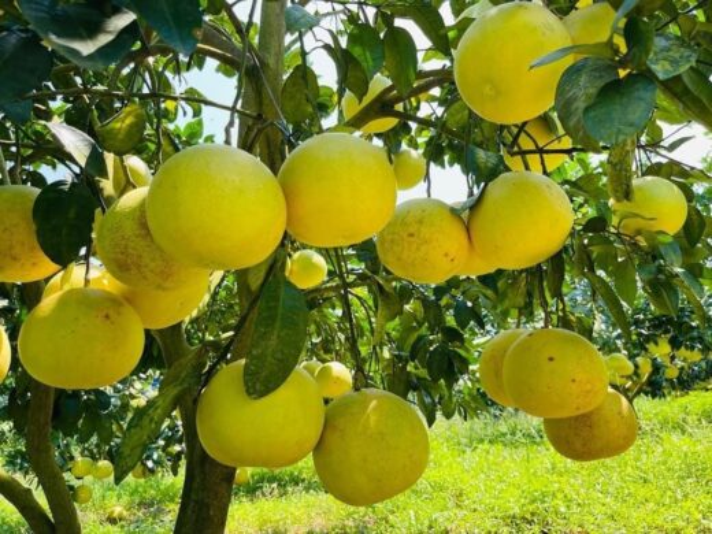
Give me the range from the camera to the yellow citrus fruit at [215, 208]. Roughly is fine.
112 cm.
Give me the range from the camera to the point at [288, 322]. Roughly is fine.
119 cm.
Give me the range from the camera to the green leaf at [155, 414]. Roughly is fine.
127 cm.
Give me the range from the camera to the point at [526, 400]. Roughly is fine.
153 cm.
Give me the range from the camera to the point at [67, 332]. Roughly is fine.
132 cm.
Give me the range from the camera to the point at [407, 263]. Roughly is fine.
149 cm.
